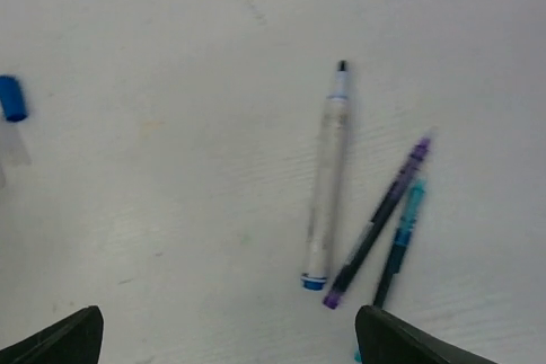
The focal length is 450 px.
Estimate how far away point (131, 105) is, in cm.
30.7
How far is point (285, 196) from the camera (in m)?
0.28
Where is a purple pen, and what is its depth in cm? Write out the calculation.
Pixel: (410, 167)
Endpoints: (327, 305), (430, 134)
Span in the image = √((430 - 327)² + (305 - 134)²) = 200 px
True span ≈ 11.8 cm
Distance = focal length × true span / span in the image = 450 × 11.8 / 200 = 26.6 cm
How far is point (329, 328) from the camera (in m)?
0.28
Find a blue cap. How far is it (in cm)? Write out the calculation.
Pixel: (9, 90)
Endpoints: (4, 76), (18, 121)
Span in the image = √((18 - 4)² + (121 - 76)²) = 47 px
True span ≈ 3.3 cm
Distance = focal length × true span / span in the image = 450 × 3.3 / 47 = 31.6 cm
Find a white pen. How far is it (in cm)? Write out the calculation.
Pixel: (334, 122)
Endpoints: (313, 290), (342, 61)
Span in the image = √((342 - 313)² + (290 - 61)²) = 231 px
True span ≈ 13.9 cm
Distance = focal length × true span / span in the image = 450 × 13.9 / 231 = 27.1 cm
